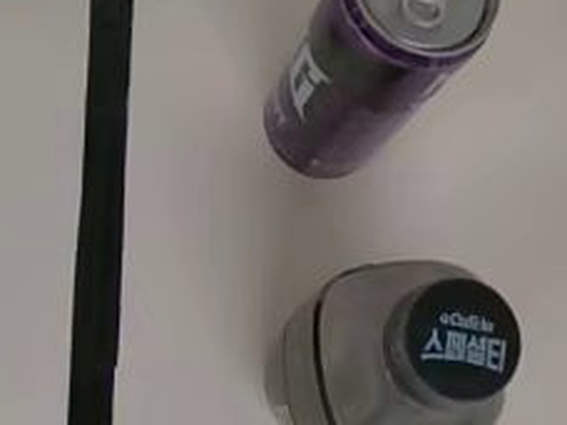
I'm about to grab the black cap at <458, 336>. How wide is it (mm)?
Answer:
~37 millimetres
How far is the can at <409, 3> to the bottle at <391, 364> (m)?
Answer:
~0.122 metres
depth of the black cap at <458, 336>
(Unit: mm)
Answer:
~296 millimetres
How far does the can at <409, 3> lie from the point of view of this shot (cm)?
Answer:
~33.2 centimetres
